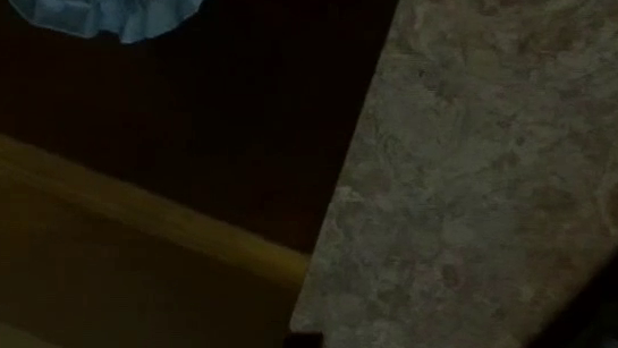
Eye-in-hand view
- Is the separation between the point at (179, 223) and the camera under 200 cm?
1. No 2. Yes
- 2
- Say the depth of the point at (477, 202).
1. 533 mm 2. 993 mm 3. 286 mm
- 1
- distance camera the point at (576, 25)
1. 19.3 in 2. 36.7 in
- 1
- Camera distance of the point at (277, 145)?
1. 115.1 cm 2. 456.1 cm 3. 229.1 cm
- 1
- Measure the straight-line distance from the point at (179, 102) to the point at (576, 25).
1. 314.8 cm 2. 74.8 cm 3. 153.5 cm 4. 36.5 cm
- 2
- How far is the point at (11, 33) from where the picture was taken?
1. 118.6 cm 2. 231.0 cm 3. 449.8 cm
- 1
